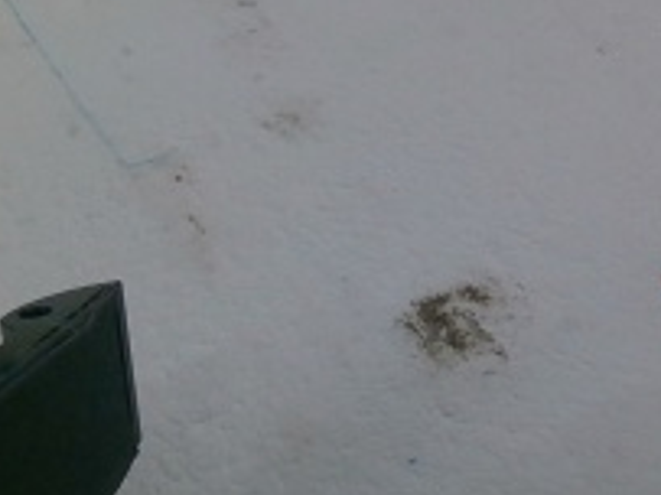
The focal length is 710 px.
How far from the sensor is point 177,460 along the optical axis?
131 millimetres

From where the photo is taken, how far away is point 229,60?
0.677 feet

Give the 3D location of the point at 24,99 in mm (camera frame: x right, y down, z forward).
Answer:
(-79, -38, 192)

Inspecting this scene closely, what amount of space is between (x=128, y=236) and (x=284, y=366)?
0.049 m

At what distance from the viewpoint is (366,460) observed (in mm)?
132

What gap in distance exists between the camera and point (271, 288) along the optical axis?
15.6 cm

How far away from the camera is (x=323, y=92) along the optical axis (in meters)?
0.199

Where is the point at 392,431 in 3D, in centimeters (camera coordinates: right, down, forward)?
(1.2, 3.6, 13.6)

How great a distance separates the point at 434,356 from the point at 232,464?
46 mm

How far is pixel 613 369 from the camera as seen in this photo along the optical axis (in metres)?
0.146

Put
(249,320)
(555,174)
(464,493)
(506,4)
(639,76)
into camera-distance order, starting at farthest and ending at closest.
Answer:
(506,4) > (639,76) > (555,174) > (249,320) > (464,493)

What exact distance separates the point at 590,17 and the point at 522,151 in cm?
7.6

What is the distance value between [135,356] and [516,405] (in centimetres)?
7.8

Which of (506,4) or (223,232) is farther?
(506,4)

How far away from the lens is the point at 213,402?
139 mm

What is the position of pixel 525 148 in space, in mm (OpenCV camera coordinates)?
(53, -27, 189)

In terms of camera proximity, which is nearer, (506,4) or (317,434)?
(317,434)

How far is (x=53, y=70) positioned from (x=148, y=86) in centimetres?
2.6

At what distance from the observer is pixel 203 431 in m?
0.135

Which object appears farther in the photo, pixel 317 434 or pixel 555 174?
pixel 555 174

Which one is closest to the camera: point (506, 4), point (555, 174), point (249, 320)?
point (249, 320)

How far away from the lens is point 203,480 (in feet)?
0.424

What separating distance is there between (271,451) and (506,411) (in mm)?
47
